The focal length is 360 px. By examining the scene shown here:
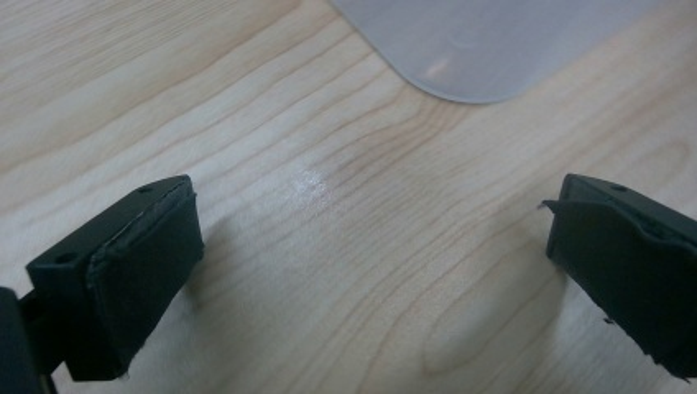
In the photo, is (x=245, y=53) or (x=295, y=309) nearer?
(x=295, y=309)

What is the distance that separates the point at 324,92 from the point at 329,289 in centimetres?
6.3

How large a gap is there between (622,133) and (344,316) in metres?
0.102

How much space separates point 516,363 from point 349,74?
0.321ft

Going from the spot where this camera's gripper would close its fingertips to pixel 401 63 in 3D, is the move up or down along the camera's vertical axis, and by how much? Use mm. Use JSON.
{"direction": "up", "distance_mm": 52}

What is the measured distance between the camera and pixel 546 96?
0.117 m

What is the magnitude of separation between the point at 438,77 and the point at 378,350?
0.086m

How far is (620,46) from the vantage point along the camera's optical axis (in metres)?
0.123

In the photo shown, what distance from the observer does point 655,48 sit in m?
0.123

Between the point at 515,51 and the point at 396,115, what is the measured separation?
4.9 cm

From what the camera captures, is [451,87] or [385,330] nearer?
[385,330]

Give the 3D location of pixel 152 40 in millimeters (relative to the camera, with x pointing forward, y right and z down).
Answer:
(125, -69, -55)

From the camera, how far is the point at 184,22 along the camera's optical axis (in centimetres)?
12.8

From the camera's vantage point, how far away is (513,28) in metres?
0.125

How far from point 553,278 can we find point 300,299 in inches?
2.66

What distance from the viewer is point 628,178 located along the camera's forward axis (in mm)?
106

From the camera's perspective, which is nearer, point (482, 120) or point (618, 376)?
point (618, 376)

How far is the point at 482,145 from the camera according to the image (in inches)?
4.41

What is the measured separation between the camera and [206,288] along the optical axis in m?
0.089

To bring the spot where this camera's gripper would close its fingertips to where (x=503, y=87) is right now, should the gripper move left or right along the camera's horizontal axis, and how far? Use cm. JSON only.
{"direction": "right", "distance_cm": 4.1}

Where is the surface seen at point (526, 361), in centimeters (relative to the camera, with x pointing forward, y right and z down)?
(8.8, 4.5, 4.1)

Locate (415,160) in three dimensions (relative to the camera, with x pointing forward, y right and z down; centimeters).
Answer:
(11.0, 2.1, -1.1)

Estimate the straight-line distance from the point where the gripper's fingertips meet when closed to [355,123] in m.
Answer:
0.031

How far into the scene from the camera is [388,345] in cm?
9.1

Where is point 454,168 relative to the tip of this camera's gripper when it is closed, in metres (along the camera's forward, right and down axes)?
(-0.003, 0.022, -0.015)
